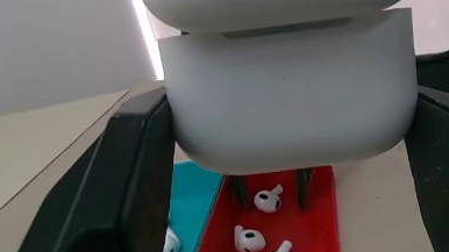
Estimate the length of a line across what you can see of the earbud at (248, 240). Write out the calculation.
Real size ≈ 1.9 cm
Edge pixels: (234, 240), (264, 240)
Apparent size = 264 - 234 = 30 px
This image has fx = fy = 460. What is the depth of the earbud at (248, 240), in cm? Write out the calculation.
Distance from the camera = focal length × real size / apparent size = 460 × 1.9 / 30 = 29.1 cm
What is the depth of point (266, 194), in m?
0.321
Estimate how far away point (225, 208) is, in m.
0.309
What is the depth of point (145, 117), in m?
0.082
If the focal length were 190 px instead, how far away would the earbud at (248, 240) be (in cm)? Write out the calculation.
Distance from the camera = focal length × real size / apparent size = 190 × 1.9 / 30 = 12.0 cm
